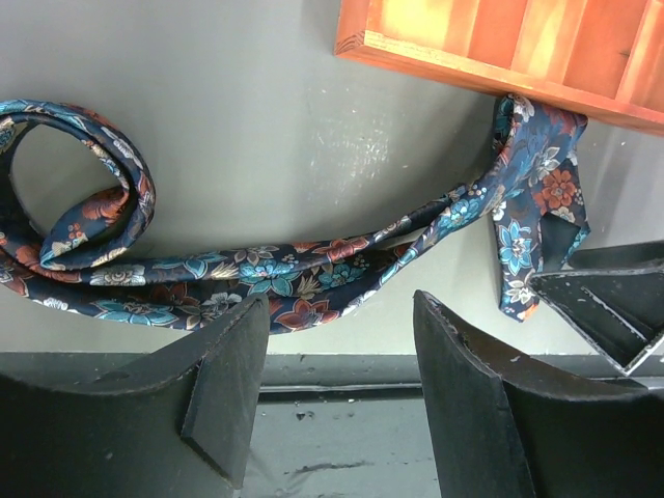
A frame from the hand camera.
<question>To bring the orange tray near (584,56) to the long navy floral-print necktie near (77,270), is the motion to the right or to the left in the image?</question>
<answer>Left.</answer>
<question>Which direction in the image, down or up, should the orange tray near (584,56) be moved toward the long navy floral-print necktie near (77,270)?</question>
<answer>Down.</answer>
